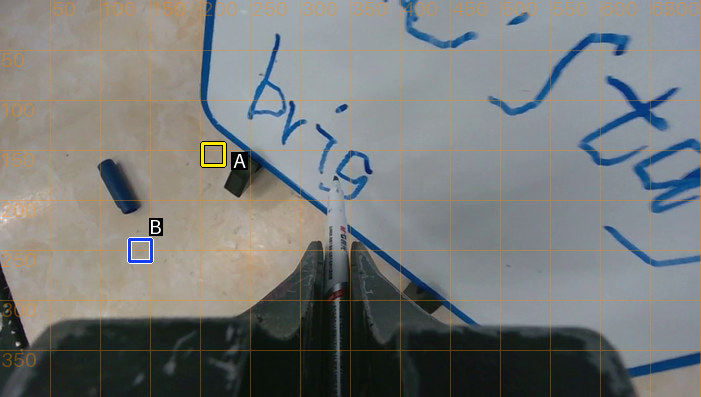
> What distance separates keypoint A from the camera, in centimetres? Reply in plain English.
I'd say 26.9 centimetres.
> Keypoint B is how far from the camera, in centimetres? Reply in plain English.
Roughly 26.7 centimetres from the viewpoint.
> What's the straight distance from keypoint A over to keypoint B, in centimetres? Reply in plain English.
roughly 9.0 centimetres
